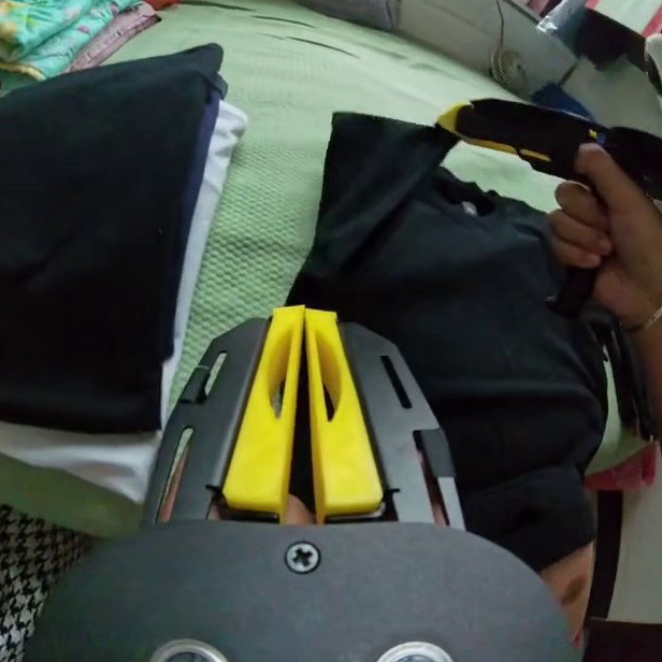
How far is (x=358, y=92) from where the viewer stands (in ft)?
1.65

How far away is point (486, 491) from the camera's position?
0.988 feet

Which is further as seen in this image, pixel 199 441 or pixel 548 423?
pixel 548 423

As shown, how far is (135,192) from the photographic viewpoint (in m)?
0.19

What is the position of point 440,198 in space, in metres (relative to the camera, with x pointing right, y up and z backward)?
(0.168, 0.200, -0.417)

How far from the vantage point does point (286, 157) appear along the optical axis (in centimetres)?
34.7

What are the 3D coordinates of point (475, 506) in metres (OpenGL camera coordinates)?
(0.170, -0.202, -0.294)

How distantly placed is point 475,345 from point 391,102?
1.773 ft

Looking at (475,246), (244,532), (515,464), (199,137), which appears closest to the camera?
(244,532)

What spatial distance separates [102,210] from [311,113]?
0.38 m

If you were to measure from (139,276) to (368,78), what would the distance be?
2.318ft

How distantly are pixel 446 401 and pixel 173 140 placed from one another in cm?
37.4

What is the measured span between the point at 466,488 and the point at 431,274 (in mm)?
253

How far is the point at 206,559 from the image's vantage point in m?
0.04

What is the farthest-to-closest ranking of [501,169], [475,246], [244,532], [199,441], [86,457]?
[501,169] → [475,246] → [86,457] → [199,441] → [244,532]

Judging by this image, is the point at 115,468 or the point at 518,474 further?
the point at 518,474

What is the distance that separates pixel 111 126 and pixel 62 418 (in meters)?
0.25

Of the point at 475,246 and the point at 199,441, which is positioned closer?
the point at 199,441

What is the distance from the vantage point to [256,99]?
39.0cm

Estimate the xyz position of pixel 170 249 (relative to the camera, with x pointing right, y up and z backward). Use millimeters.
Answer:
(-128, 65, -214)

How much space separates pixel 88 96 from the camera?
174mm

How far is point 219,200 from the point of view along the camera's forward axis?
0.965 feet

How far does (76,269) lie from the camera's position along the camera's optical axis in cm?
16.6
